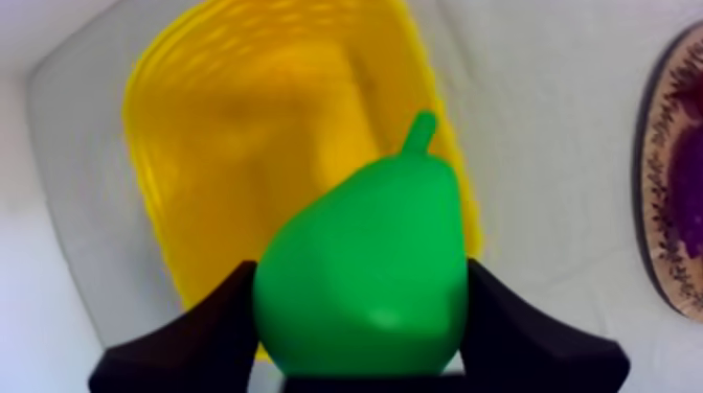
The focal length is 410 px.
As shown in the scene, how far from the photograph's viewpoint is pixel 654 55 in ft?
0.912

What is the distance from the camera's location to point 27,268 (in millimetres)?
340

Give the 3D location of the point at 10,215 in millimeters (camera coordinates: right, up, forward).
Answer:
(-381, -18, 334)

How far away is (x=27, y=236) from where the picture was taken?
0.352 m

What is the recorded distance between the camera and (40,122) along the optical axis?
353 mm

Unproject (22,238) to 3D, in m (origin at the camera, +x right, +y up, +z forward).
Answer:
(-0.371, -0.044, 0.343)

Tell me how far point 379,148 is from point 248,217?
4.54 inches

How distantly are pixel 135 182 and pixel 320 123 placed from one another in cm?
18.9

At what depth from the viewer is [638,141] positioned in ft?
0.959

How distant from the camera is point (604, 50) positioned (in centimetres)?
28.7

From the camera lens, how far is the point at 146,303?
36.2cm

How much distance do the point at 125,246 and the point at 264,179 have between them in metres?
0.172

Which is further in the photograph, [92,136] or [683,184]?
[92,136]

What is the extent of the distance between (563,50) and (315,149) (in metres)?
0.227

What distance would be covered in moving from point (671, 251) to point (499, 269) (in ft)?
0.582

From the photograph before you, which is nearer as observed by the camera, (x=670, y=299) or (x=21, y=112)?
(x=670, y=299)

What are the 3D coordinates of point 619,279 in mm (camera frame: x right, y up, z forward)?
(249, -74, 310)

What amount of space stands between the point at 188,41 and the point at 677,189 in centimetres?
40.6

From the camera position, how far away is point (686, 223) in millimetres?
274

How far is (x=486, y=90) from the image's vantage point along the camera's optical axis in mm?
306

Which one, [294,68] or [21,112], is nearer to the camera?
[294,68]
